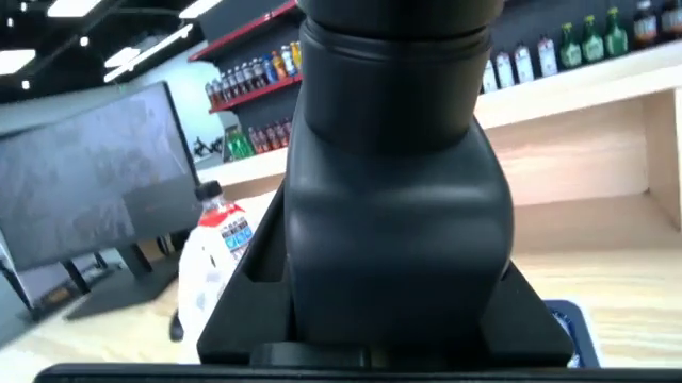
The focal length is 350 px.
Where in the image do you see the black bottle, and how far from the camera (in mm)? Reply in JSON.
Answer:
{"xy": [394, 202], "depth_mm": 57}

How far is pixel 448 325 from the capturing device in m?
0.07

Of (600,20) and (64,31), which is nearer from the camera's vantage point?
(600,20)

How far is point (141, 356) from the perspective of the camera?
1.720 ft

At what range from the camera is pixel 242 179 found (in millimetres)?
648

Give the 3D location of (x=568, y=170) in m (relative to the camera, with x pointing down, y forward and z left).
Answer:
(-0.030, 0.505, -0.331)

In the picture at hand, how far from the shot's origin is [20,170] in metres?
0.74

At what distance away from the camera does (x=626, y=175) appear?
475 millimetres

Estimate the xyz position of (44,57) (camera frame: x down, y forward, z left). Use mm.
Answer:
(-1718, 4471, 3802)

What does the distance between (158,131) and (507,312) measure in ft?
2.40

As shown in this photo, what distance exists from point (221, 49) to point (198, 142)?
2.82m

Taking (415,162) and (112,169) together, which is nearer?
(415,162)

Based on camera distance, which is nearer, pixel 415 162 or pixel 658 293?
pixel 415 162

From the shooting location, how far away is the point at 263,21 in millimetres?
2112

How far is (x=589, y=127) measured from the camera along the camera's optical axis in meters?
0.47

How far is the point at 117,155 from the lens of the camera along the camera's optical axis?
69.8 cm

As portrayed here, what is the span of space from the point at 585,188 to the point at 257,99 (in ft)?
7.27

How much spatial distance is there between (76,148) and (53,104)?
200.26 inches
